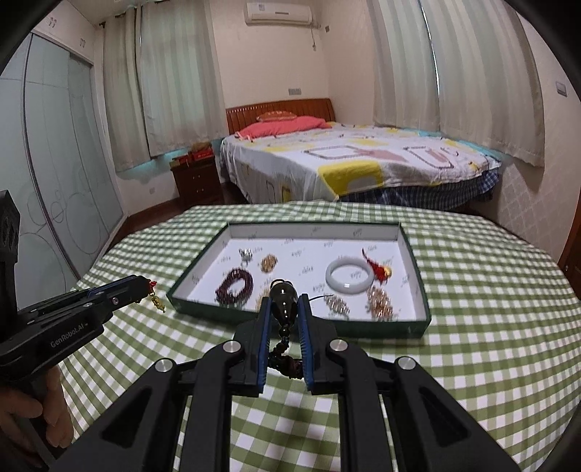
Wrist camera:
Input: Tell me the depth offset from the green tray at 421,290 to pixel 203,138. Use mm. Number only.
Output: 1889
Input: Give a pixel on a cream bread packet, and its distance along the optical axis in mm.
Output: not in frame
Input: Would you say pixel 266,423 sits under 66 millimeters away from the camera?
Output: no
Input: Is there a dark bead pendant in this image?
Output: yes
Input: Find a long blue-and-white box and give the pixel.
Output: not in the image
